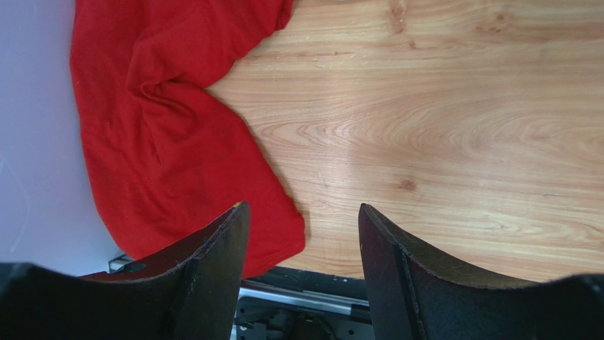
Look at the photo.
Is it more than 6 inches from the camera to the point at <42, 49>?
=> yes
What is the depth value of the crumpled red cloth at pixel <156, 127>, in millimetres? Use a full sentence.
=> From the viewpoint of this photo, the crumpled red cloth at pixel <156, 127> is 350 millimetres away.
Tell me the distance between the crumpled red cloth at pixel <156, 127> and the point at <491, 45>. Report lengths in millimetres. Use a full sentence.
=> The real-world distance between the crumpled red cloth at pixel <156, 127> and the point at <491, 45> is approximately 358 millimetres.
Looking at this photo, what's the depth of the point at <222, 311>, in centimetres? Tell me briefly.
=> The point at <222, 311> is at a depth of 10.0 centimetres.
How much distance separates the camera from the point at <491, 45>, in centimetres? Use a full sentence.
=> The point at <491, 45> lies at roughly 28.4 centimetres from the camera.
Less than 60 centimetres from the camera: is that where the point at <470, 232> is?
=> yes
